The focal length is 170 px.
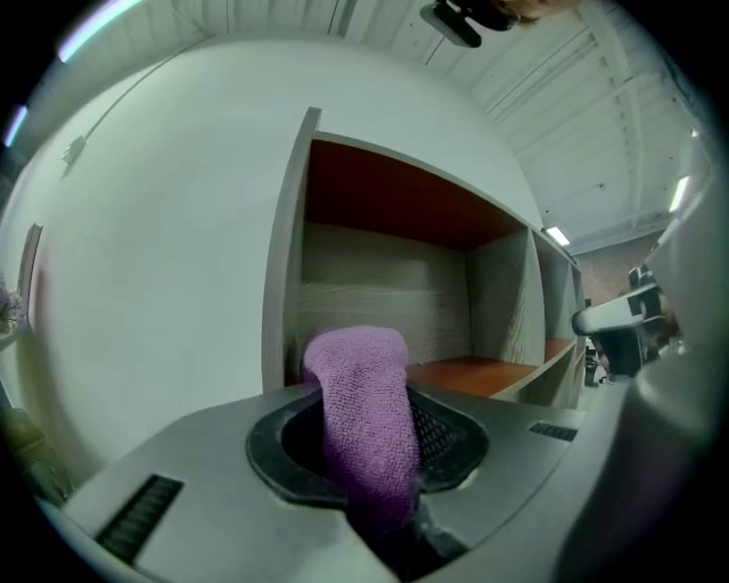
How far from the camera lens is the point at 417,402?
8.7 centimetres

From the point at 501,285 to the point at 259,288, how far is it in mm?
365

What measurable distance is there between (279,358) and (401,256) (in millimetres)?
232

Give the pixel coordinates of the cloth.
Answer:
(362,432)

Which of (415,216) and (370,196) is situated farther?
(415,216)

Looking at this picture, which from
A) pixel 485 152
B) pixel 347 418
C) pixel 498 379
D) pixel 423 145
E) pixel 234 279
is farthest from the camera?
pixel 485 152

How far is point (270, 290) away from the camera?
0.266 feet

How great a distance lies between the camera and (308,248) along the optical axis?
221 millimetres

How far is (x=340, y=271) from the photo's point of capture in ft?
0.76

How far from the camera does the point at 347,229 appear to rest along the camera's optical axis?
0.24 metres

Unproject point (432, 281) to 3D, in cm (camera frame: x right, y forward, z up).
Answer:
(11.4, 28.0, 1.7)

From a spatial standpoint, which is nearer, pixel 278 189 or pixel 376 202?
pixel 376 202

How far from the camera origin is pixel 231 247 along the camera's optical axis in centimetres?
19.6

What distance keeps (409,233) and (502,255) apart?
0.534 feet

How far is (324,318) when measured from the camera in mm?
215

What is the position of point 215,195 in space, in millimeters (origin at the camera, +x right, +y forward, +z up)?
(-227, 192, 148)

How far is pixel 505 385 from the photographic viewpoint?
139 millimetres

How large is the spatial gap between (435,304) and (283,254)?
254 millimetres
